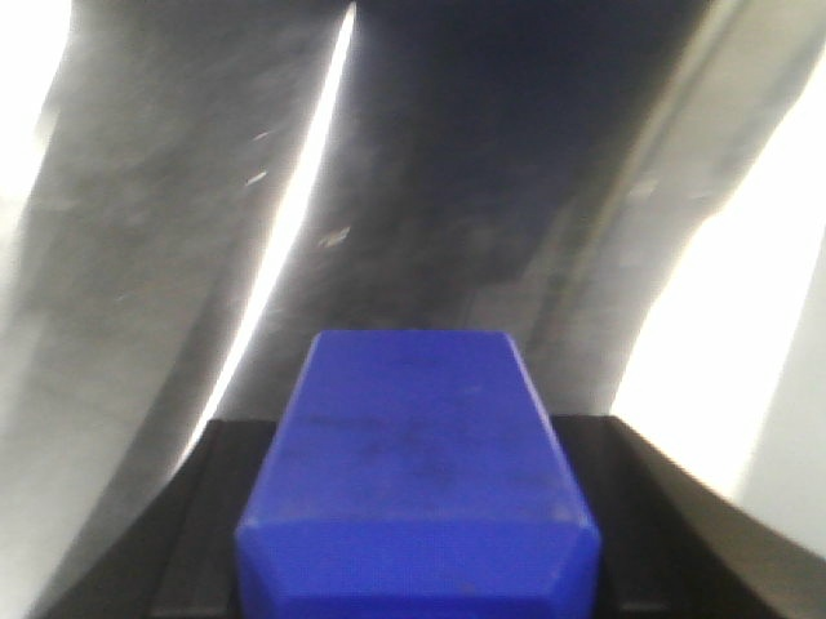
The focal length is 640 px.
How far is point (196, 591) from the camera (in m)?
0.07
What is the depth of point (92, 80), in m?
0.27
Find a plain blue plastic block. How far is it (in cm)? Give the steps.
Location: (417, 495)
Edge pixels: (260, 475), (571, 475)
Size in the image = 571 - 260 = 311 px
Physical size ≈ 3.8 cm
Depth = focal length · physical size / size in the image = 640 · 3.8 / 311 = 7.8 cm
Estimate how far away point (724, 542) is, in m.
0.07
